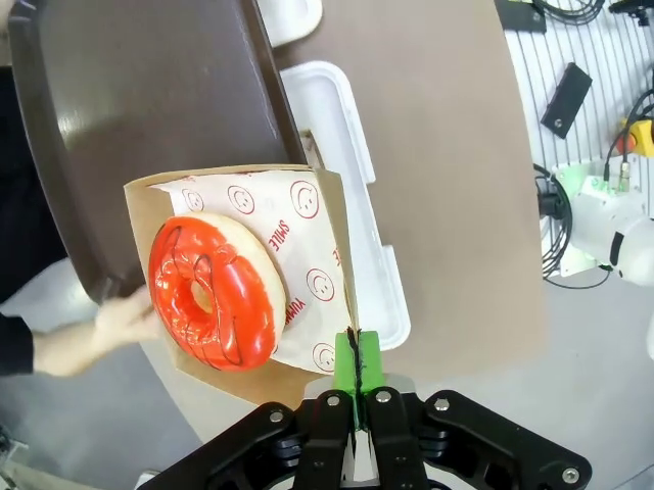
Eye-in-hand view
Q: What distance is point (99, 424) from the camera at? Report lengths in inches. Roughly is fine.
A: About 88 in.
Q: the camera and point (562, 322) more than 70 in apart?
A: no
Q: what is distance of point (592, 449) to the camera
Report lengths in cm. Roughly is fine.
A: Its depth is about 172 cm.
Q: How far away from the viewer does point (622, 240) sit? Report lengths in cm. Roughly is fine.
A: Around 47 cm.
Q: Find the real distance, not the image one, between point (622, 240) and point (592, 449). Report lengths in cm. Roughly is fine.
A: Around 222 cm, point to point.
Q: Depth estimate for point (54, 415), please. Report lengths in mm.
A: Close to 2320 mm.
